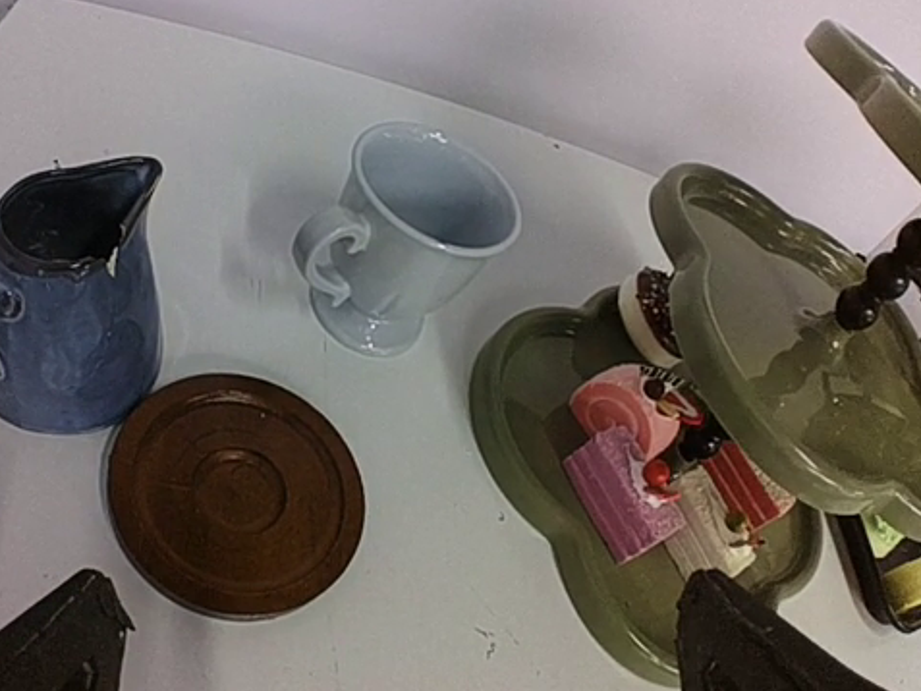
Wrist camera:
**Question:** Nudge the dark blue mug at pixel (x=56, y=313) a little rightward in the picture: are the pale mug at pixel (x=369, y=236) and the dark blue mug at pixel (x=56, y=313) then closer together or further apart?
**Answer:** closer together

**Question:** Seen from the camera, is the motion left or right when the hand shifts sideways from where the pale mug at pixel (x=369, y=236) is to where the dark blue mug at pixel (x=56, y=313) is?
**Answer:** left

